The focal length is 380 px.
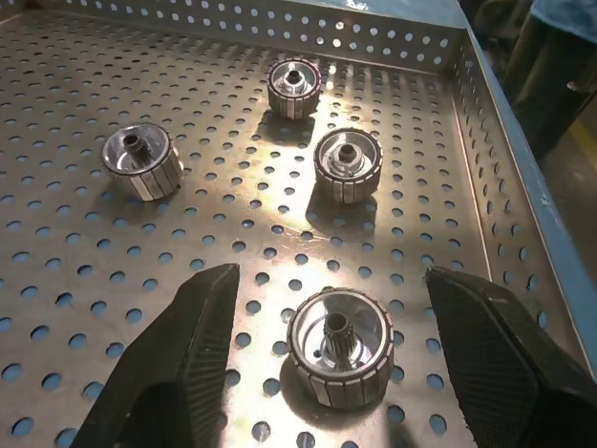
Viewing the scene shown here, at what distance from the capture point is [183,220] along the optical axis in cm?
18.4

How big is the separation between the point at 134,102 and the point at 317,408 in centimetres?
23.0

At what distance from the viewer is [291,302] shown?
0.157 metres

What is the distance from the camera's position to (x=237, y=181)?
0.685 ft

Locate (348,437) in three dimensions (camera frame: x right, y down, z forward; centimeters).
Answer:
(1.6, 7.0, 12.1)

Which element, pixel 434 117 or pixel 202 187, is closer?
pixel 202 187

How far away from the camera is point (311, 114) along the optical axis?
0.860 ft

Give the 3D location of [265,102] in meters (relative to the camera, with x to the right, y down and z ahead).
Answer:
(-0.024, -0.087, 0.269)

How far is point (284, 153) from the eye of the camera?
0.750 feet

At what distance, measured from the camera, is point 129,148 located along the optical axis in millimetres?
178

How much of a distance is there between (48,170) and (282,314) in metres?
0.153

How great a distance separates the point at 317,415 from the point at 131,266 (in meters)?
0.099

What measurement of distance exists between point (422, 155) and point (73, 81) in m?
0.250

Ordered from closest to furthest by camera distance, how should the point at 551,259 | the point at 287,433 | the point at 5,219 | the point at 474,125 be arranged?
the point at 287,433, the point at 551,259, the point at 5,219, the point at 474,125

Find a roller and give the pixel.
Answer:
[339,346]

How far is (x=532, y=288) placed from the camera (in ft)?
0.482

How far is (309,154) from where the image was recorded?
9.05 inches

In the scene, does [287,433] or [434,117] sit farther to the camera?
[434,117]
